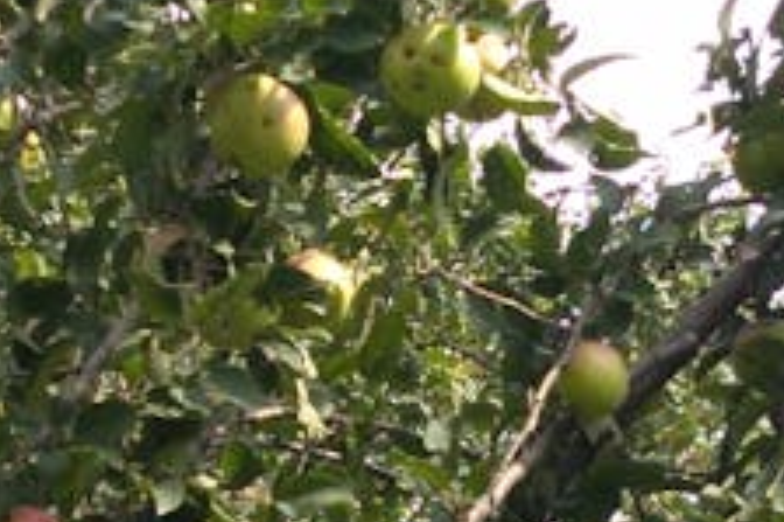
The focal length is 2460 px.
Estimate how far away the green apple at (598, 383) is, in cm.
265.0
